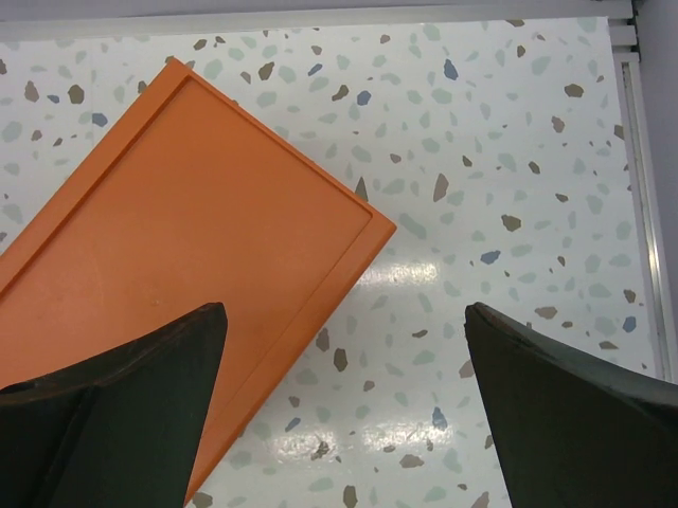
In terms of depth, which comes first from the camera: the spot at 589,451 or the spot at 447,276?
The spot at 589,451.
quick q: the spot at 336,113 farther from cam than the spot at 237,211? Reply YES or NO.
YES.
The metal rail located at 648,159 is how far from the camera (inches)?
~16.1 inches.
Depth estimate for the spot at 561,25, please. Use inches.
~16.2 inches.
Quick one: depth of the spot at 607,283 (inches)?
~15.3 inches.
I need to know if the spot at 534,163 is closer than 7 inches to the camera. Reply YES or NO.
NO.
